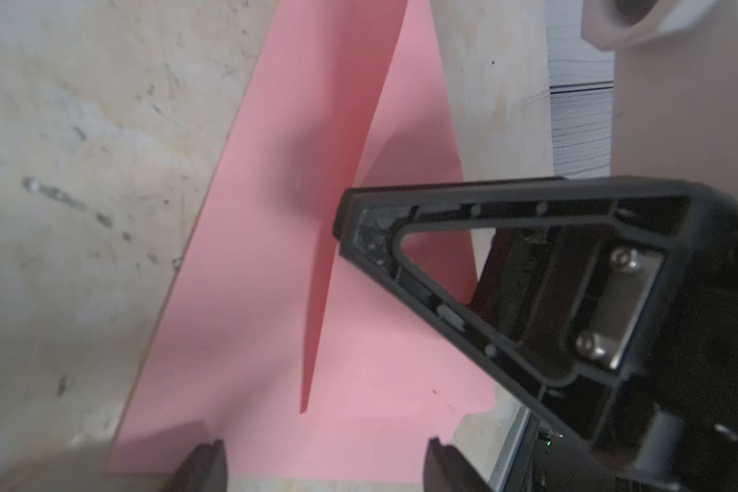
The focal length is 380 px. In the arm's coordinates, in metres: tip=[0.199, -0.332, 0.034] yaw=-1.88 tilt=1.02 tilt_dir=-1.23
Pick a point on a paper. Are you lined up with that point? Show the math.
Paper: pixel (288, 174)
Where the gripper would land if lowered straight down: (249, 430)
Error right in the picture ≈ 0.008 m
Error up in the picture ≈ 0.070 m
Picture right, in the arm's axes = (cos(yaw), sin(yaw)) = (cos(-1.88), sin(-1.88)) = (-0.304, -0.953)
Picture up, in the arm's axes = (-sin(yaw), cos(yaw)) = (0.953, -0.304)
Move = error right · picture right + error up · picture up = 0.008 · (-0.304, -0.953) + 0.070 · (0.953, -0.304) = (0.064, -0.029) m
Goal = tip + move = (0.199, -0.332) + (0.064, -0.029) = (0.263, -0.361) m
Distance to move = √(0.064² + (-0.029)²) = 0.070 m
Lined up (within 0.02 m)? 0.070 ≥ 0.02, so no
